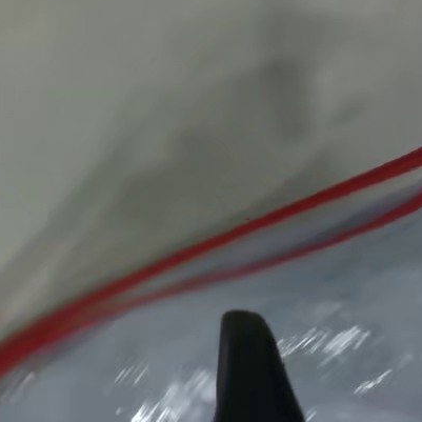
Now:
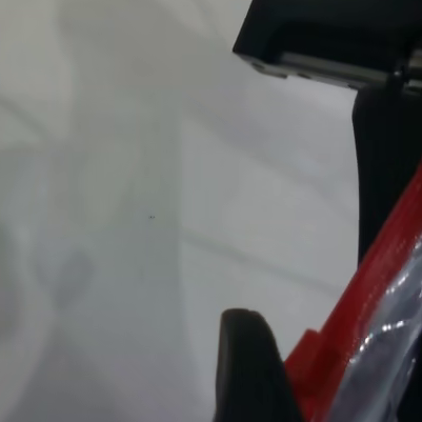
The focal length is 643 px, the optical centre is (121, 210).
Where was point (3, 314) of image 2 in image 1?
[289, 131]
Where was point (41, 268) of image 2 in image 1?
[318, 110]
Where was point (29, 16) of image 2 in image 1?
out of view
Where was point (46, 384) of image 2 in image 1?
[307, 179]
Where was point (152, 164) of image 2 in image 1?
[415, 57]
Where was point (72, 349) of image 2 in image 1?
[327, 165]
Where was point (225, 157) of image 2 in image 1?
out of view
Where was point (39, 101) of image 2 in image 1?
out of view
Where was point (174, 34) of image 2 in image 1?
out of view
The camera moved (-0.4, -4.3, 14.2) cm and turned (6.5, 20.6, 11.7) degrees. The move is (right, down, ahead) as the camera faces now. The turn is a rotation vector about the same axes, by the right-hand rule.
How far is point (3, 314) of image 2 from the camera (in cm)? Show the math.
Same point in image 1: (289, 131)
Lens distortion: small
With the camera's turn undone = (289, 131) rotated by (-6.5, -20.6, -11.7) degrees = (43, 198)
Disparity in y = 198 - 314 = -116 px
Pixels from centre = 198 - 210 = -12 px
Depth = (focal length · move down - pixels from centre · move ahead) / disparity = (643 · (-4.3) - (-12) · 14.2) / (-116) = (-2764.9 - (-170.4)) / (-116) = -2594.5 / (-116) = 22.4 cm
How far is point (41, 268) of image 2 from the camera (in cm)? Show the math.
Same point in image 1: (318, 110)
Lens distortion: small
With the camera's turn undone = (318, 110) rotated by (-6.5, -20.6, -11.7) degrees = (66, 174)
Disparity in y = 174 - 268 = -94 px
Pixels from centre = 174 - 210 = -36 px
Depth = (focal length · move down - pixels from centre · move ahead) / disparity = (643 · (-4.3) - (-36) · 14.2) / (-94) = (-2764.9 - (-511.2)) / (-94) = -2253.7 / (-94) = 24.0 cm
